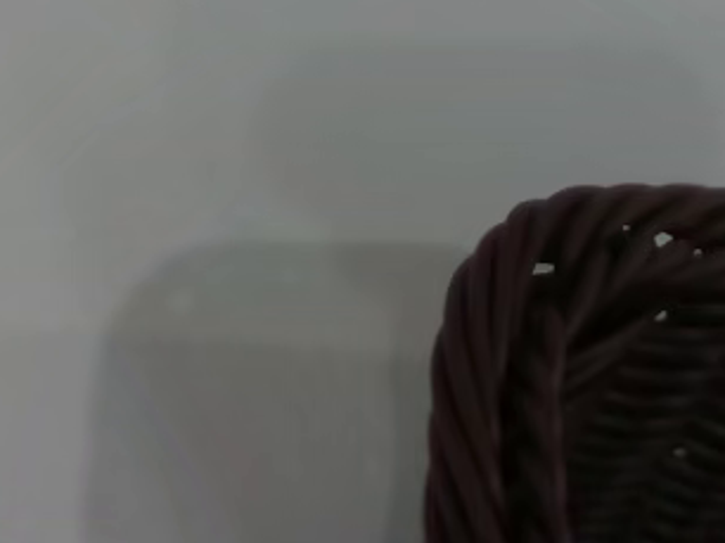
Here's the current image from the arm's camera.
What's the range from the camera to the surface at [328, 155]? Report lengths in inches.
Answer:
approximately 11.4 in
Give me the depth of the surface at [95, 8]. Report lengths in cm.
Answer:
approximately 28.9 cm
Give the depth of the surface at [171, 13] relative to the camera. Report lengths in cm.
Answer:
approximately 29.4 cm
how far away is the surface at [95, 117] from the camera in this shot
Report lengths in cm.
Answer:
approximately 27.8 cm
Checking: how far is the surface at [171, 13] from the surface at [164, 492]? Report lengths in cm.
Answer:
approximately 10.2 cm
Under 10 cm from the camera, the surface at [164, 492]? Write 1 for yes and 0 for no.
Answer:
0
